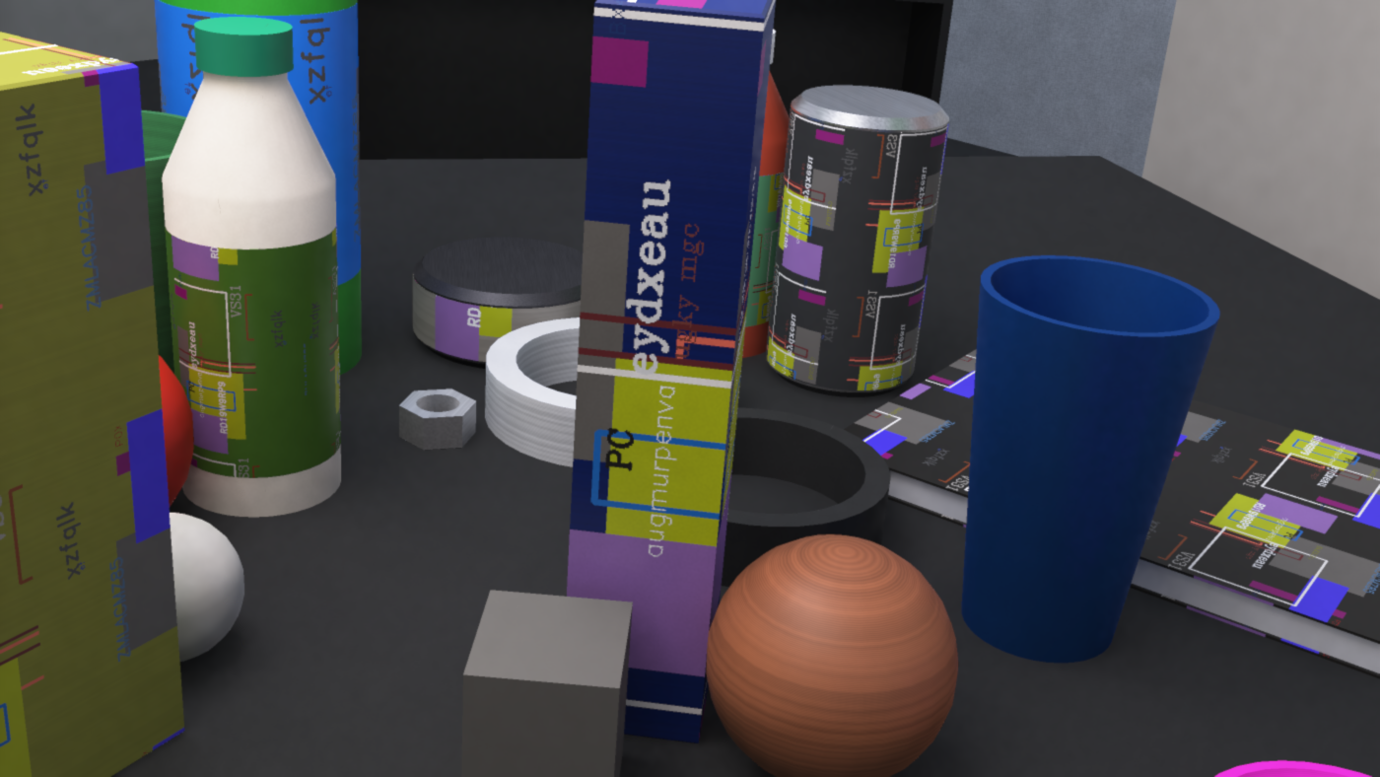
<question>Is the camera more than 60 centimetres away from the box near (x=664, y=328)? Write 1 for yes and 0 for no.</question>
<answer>0</answer>
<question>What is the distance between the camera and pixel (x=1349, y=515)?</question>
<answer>56 centimetres</answer>
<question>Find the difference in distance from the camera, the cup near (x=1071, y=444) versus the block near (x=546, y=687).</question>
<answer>8 centimetres</answer>
